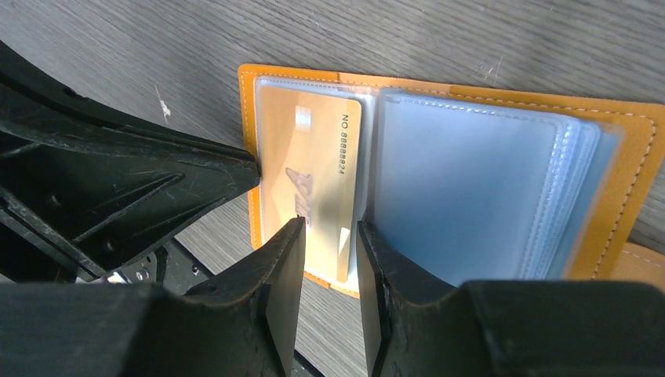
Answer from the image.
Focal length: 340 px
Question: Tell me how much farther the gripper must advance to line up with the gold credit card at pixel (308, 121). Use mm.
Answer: 33 mm

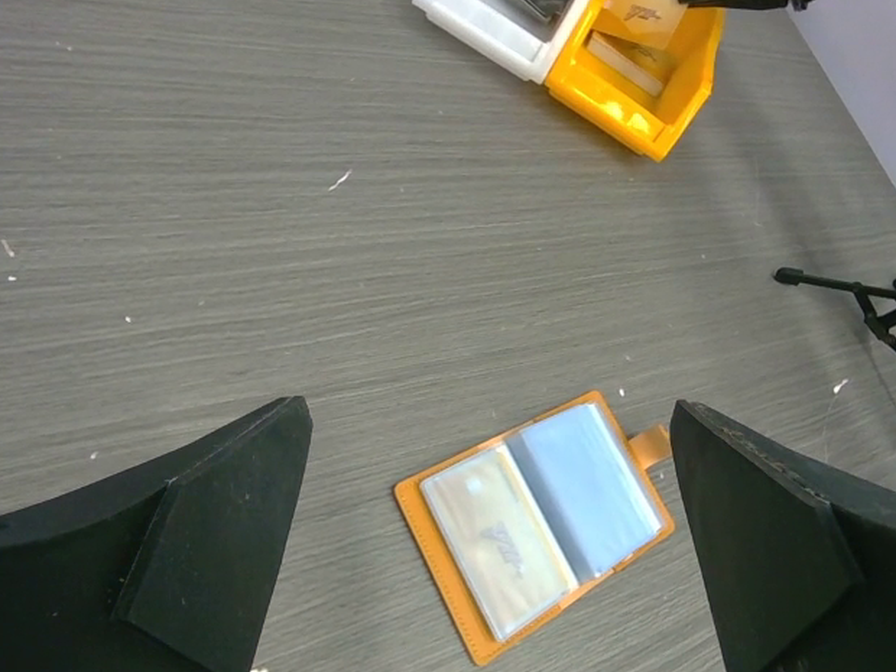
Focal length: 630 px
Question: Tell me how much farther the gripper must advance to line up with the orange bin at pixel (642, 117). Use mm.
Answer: 386 mm

